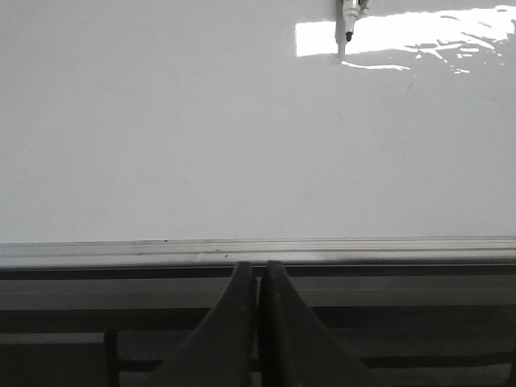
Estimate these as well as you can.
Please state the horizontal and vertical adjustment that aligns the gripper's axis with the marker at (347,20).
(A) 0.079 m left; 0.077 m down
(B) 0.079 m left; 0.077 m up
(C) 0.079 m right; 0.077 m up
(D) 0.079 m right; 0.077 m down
C
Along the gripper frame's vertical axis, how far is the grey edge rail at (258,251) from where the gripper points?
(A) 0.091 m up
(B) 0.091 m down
B
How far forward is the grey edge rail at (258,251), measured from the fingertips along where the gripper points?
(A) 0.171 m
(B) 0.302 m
A
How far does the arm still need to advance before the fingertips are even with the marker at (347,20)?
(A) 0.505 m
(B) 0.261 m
B
